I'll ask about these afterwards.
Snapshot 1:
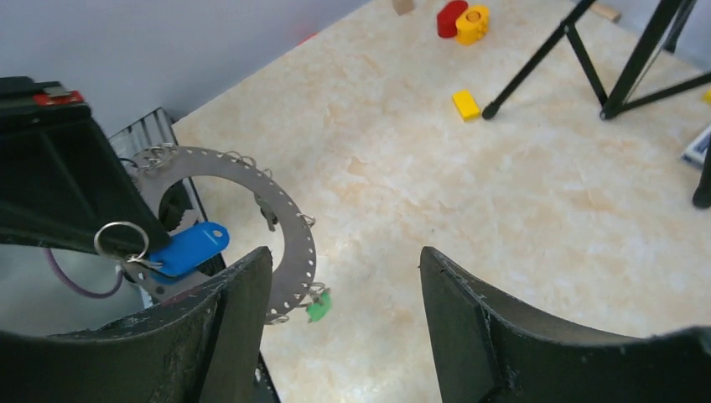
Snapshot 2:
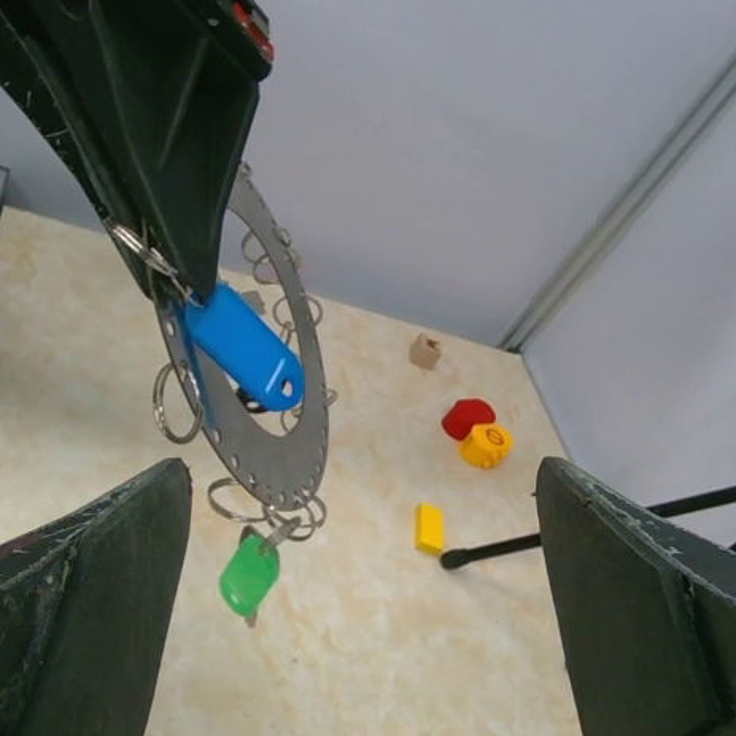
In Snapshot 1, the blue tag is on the left.
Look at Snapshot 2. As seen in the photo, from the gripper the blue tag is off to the left.
